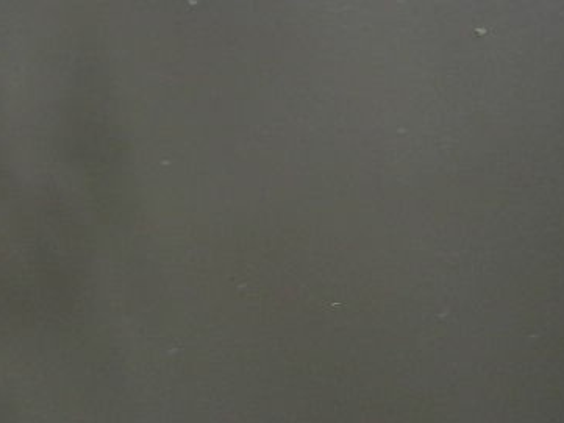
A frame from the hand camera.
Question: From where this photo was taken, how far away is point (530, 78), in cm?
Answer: 36.8 cm

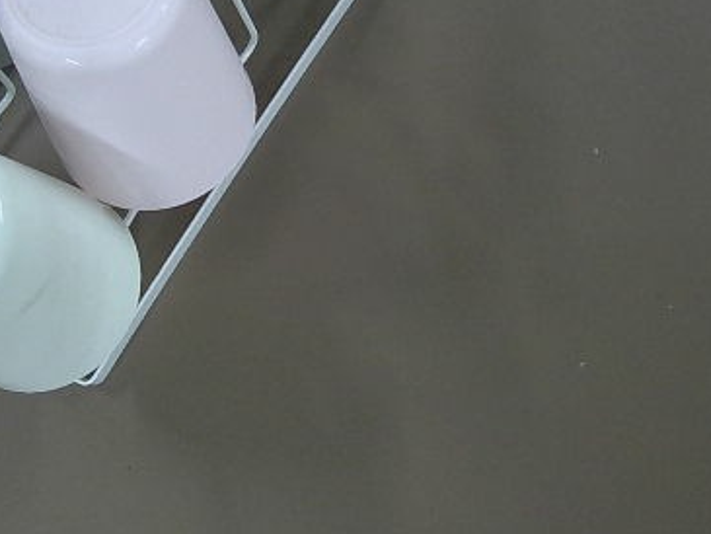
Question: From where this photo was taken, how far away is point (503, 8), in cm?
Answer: 40.8 cm

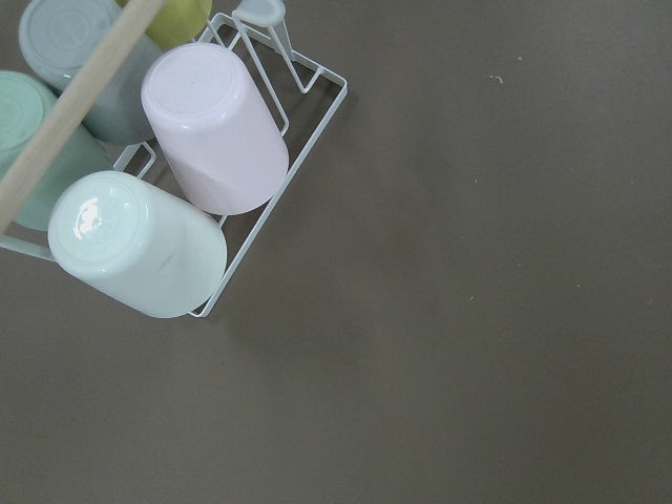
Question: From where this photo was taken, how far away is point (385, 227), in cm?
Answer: 38.6 cm

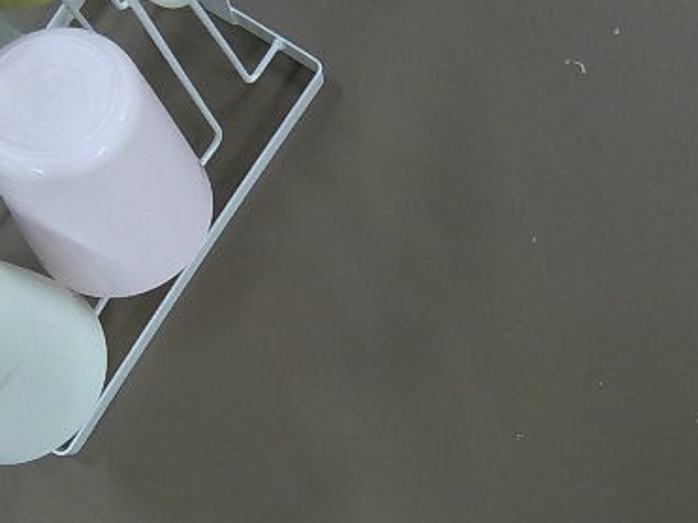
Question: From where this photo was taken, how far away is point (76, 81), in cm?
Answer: 27.9 cm

